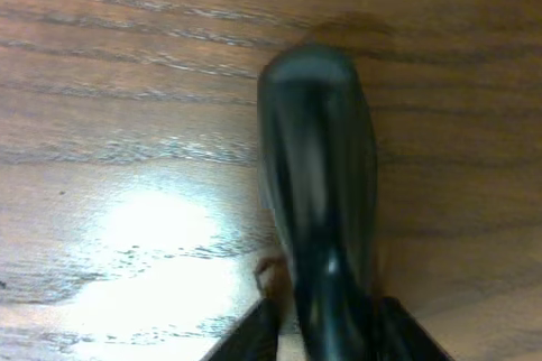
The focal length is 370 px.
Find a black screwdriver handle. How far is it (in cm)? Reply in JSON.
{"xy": [318, 195], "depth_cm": 7.1}
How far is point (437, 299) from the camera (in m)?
0.10
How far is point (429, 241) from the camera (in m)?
0.09
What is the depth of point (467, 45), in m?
0.08
